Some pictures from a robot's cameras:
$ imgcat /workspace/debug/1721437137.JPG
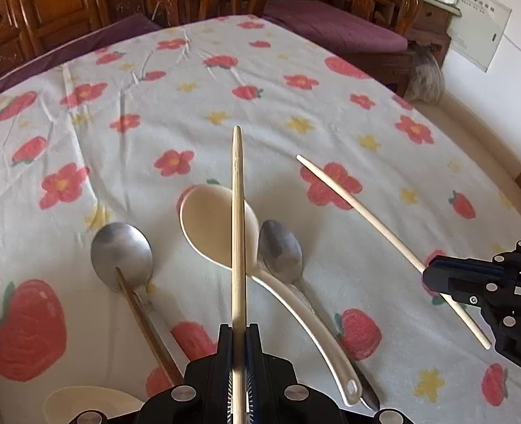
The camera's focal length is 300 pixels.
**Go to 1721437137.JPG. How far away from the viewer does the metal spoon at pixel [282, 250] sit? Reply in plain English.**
I'd say 201 millimetres.

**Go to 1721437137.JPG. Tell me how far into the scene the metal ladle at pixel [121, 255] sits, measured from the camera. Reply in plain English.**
The depth is 190 millimetres.

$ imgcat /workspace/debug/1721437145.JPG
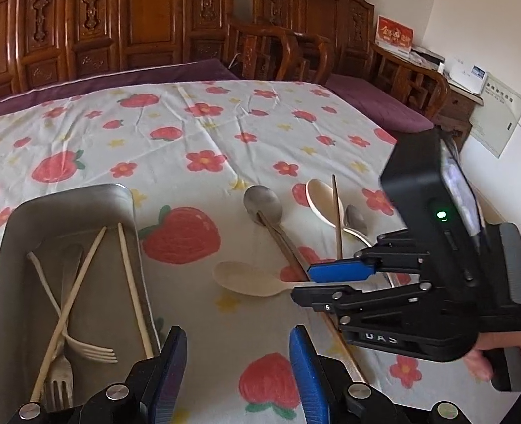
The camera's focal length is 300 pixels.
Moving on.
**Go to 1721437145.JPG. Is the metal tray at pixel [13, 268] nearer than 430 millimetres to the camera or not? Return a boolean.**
true

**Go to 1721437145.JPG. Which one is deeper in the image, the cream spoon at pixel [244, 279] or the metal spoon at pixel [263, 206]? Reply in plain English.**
The metal spoon lies farther out.

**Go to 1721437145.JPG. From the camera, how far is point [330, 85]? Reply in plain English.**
Around 1117 millimetres.

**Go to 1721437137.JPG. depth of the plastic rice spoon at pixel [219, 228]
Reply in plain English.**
About 200 millimetres from the camera.

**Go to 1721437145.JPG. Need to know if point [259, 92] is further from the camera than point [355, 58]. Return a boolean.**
false

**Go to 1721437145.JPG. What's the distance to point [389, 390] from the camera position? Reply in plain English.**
Close to 203 millimetres.

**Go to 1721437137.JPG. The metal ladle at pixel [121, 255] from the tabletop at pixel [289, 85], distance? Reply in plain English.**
About 289 millimetres.

